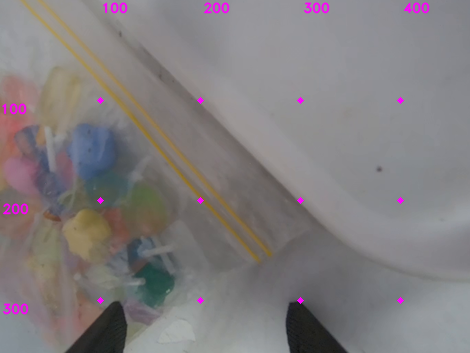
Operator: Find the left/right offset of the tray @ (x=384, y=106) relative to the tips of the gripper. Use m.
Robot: right: 0.049
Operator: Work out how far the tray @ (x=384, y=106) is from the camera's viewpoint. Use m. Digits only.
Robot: 0.064
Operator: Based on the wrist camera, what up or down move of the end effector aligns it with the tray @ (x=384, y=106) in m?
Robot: up: 0.077
